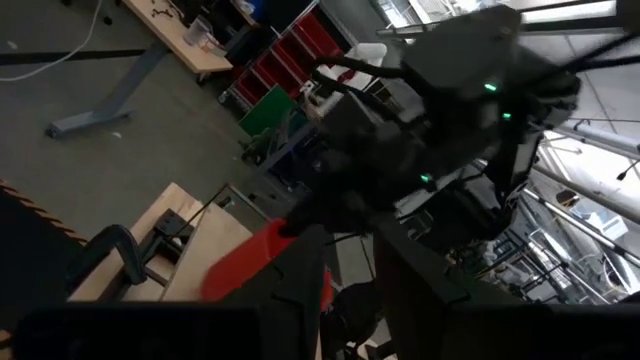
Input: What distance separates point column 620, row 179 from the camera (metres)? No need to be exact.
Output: 3.15m
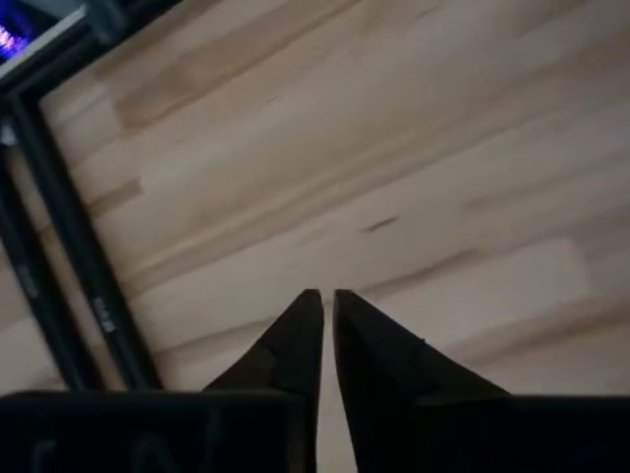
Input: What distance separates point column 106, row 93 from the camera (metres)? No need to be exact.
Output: 0.32m
